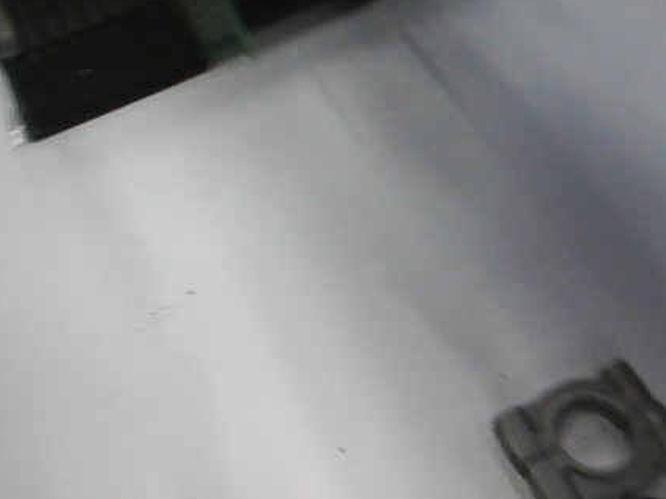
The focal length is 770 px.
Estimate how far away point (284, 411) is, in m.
0.283
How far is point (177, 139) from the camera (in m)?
0.351
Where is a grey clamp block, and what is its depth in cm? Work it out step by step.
Position in the image: (567, 485)
Edges: (521, 476), (663, 408)
Apparent size = sqrt((663 - 521)**2 + (476 - 408)**2) = 157 px
Physical size ~ 5.3 cm
Distance from the camera = focal length * physical size / apparent size = 770 * 5.3 / 157 = 26.0 cm
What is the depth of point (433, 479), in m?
0.266
